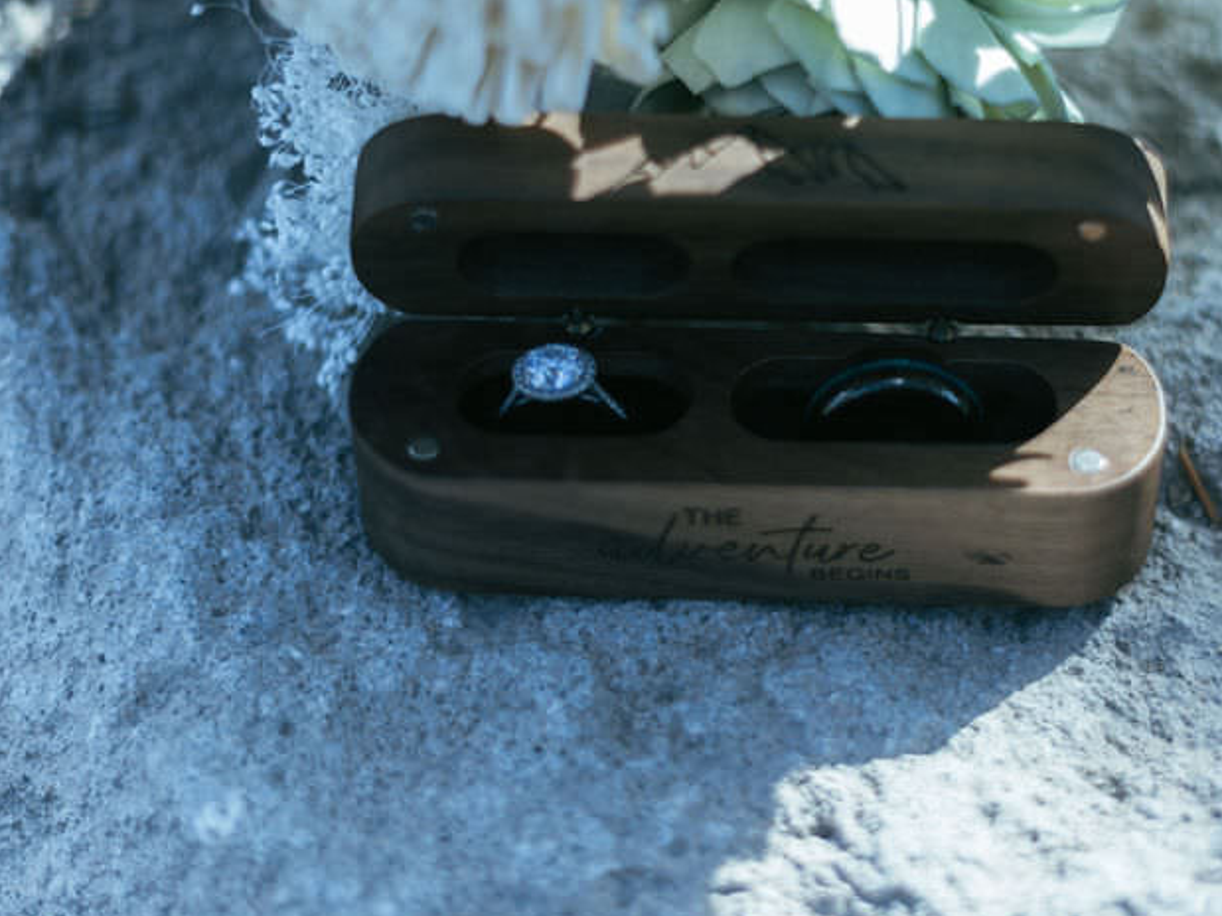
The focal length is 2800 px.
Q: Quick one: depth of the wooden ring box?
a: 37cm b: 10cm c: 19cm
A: a
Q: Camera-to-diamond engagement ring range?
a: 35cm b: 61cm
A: a
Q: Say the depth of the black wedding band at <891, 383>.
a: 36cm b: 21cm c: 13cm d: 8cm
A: a
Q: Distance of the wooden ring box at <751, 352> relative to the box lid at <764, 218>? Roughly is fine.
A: 2cm.
